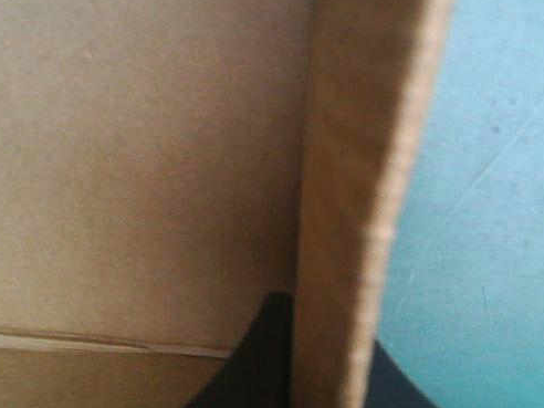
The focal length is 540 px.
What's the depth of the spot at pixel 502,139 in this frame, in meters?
It's about 0.163 m away.

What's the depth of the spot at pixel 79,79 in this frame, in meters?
It's about 0.158 m away.

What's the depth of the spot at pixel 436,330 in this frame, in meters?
It's about 0.177 m away.

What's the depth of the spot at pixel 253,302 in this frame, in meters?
It's about 0.172 m away.

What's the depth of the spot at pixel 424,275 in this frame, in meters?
It's about 0.173 m away.

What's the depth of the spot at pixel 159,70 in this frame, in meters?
It's about 0.157 m away.

